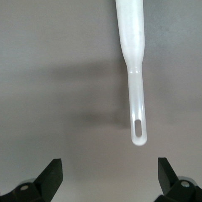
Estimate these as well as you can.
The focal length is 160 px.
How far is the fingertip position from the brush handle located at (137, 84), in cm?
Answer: 14.2
